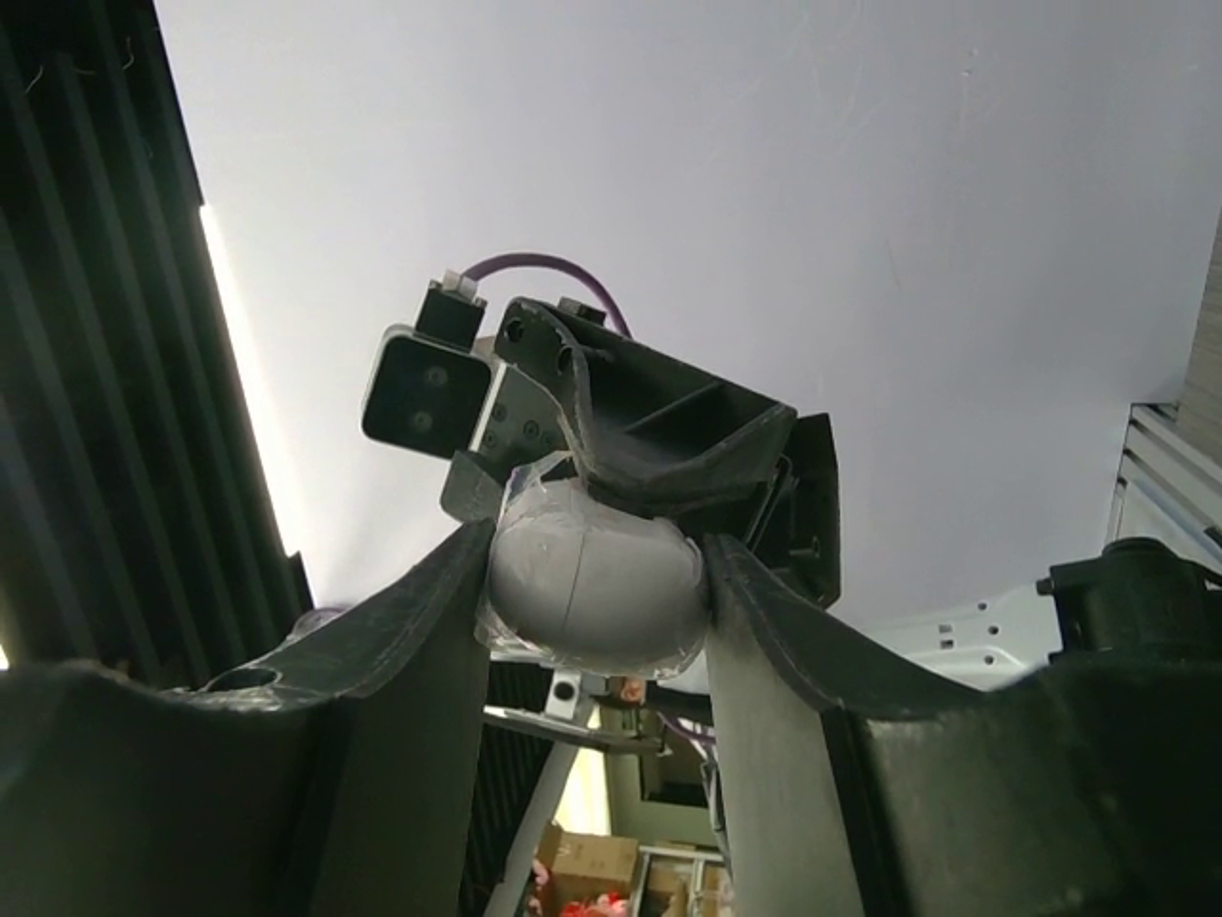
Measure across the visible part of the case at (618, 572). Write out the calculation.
Real size: about 3.8 cm
Endpoints: (491, 542), (707, 593)
Size in pixels = sqrt((707 - 491)^2 + (593 - 542)^2) = 222 px
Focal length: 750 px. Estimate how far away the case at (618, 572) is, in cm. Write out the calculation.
Depth = focal length * real size / size in pixels = 750 * 3.8 / 222 = 12.8 cm
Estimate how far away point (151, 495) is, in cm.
194.3
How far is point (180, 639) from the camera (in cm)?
202.5
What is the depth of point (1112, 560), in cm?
42.8
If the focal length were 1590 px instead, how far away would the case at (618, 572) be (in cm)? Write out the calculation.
Depth = focal length * real size / size in pixels = 1590 * 3.8 / 222 = 27.2 cm
